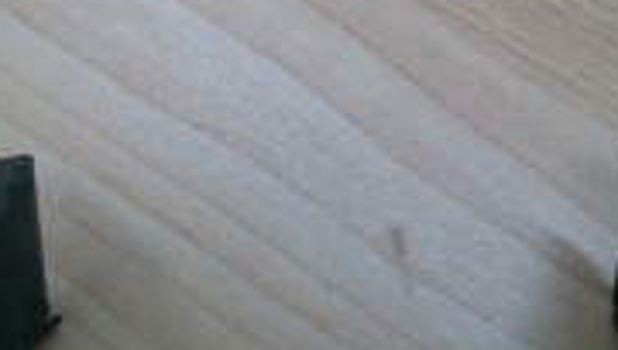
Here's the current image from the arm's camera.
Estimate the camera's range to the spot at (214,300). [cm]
10.2

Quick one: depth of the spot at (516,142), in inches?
4.6

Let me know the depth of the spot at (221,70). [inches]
4.7

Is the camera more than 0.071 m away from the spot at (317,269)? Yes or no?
yes

